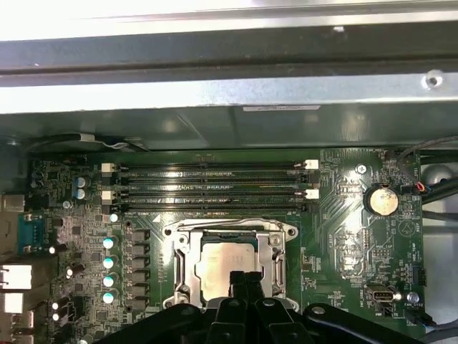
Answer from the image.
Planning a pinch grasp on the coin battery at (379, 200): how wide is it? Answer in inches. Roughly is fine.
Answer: 1 inch
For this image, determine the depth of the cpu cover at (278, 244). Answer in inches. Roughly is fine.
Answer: 8 inches
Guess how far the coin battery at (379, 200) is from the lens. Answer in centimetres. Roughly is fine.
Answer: 20 centimetres
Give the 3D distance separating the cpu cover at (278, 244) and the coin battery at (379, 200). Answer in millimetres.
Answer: 80 millimetres
